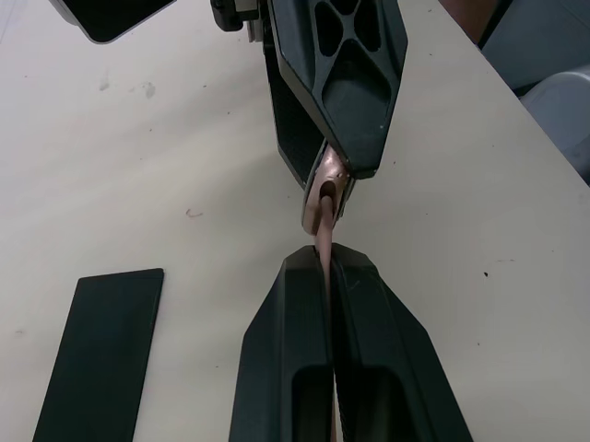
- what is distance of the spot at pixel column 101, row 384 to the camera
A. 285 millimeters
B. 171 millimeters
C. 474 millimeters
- B
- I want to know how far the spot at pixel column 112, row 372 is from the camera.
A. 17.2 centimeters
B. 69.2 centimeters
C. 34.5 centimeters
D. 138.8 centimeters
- A
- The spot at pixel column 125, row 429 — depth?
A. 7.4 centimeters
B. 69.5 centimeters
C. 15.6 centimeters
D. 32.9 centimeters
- C
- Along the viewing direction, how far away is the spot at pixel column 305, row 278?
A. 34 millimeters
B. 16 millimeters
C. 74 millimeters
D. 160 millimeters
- C
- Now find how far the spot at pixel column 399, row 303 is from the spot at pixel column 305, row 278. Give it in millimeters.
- 19 millimeters
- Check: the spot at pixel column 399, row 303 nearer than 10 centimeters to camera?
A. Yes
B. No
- A
